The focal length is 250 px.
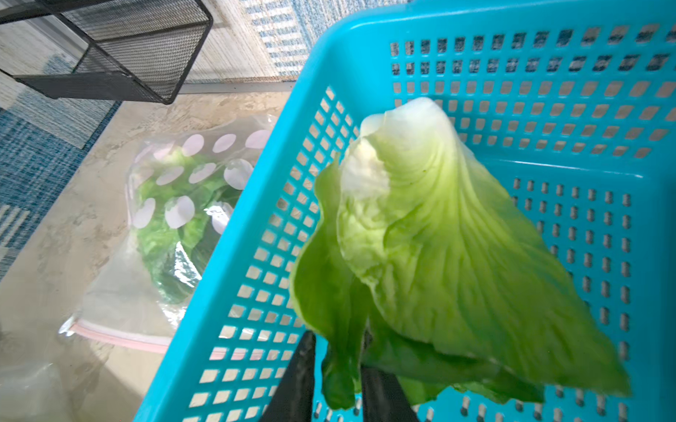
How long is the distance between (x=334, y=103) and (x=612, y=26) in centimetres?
15.6

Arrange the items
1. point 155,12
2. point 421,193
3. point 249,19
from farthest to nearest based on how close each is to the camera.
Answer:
point 155,12, point 249,19, point 421,193

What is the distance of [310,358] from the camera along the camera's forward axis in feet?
0.26

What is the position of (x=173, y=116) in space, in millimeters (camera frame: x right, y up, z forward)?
(-286, 154, 429)

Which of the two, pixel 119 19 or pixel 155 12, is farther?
pixel 119 19

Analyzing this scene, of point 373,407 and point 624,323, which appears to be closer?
point 373,407

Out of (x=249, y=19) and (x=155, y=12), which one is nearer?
(x=249, y=19)

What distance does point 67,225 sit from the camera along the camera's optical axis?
410 millimetres

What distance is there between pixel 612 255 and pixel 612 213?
0.03 metres

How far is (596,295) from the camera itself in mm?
160

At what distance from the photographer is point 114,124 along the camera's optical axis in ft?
1.62

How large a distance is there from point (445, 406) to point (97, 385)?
352mm

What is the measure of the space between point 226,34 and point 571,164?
16.54 inches

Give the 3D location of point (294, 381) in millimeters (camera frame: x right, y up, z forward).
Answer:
(-12, -45, 71)

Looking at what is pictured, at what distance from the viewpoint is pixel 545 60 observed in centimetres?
14.6

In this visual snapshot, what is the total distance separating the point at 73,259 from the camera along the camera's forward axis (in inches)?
14.58

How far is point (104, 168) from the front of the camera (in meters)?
0.44

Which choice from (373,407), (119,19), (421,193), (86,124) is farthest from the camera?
(86,124)

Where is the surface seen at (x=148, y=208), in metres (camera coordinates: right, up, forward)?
(-0.158, 0.002, 0.208)

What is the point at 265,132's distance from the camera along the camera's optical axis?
235 millimetres

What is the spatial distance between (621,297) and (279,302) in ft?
0.73

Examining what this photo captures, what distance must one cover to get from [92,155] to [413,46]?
0.61 meters

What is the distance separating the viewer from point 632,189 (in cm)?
17.1
